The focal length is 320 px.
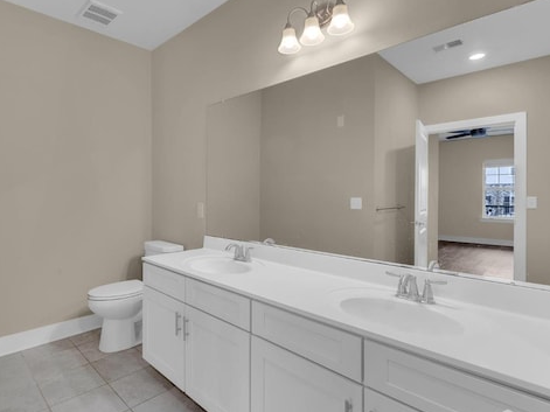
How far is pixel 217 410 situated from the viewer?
1.56 m

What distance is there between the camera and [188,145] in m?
2.73

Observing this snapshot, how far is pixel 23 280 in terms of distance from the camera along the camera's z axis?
239 cm

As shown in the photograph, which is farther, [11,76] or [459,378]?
[11,76]

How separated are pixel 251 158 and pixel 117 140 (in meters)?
1.48

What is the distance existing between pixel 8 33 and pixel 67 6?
487mm

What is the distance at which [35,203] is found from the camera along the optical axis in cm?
242

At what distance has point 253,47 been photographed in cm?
218

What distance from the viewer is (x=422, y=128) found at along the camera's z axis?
5.01 feet

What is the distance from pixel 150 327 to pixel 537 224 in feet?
6.87

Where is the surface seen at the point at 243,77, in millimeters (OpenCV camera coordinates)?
(-237, -935, 2263)

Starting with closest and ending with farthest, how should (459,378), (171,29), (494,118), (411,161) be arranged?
1. (459,378)
2. (494,118)
3. (411,161)
4. (171,29)

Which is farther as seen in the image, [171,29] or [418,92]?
[171,29]

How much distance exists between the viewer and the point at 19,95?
2303 millimetres

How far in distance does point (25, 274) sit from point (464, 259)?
117 inches

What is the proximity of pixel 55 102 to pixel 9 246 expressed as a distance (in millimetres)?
1226

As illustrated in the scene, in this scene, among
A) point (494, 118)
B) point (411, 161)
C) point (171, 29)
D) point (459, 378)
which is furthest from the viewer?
point (171, 29)

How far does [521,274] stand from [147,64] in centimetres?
333

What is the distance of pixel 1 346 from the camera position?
2280mm

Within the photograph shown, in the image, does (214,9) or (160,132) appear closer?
(214,9)

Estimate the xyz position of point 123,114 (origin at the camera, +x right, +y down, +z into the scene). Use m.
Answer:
(-1.47, -0.88, 2.92)

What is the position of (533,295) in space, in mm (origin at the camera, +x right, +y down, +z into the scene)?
(914, 319, 1228)

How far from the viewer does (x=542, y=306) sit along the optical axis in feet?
3.98
